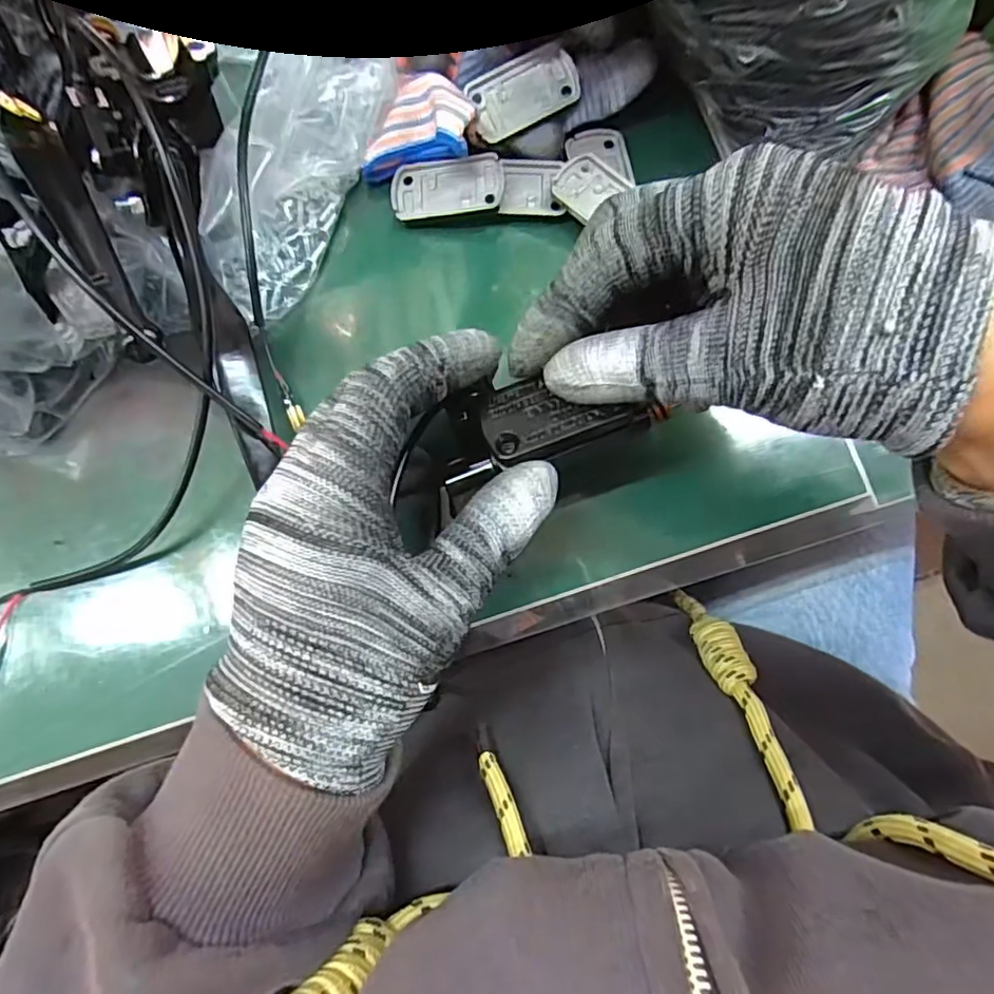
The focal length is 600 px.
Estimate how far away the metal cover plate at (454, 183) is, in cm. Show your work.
Edges: (390, 199), (505, 179)
Physical span ≈ 5.3 cm
Span in the image = sqrt((505 - 390)^2 + (199 - 179)^2) = 117 px
Depth = focal length * physical span / span in the image = 600 * 5.3 / 117 = 27.2 cm
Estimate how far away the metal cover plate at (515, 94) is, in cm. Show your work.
Edges: (474, 125), (578, 71)
Physical span ≈ 5.3 cm
Span in the image = sqrt((578 - 474)^2 + (125 - 71)^2) = 117 px
Depth = focal length * physical span / span in the image = 600 * 5.3 / 117 = 27.2 cm
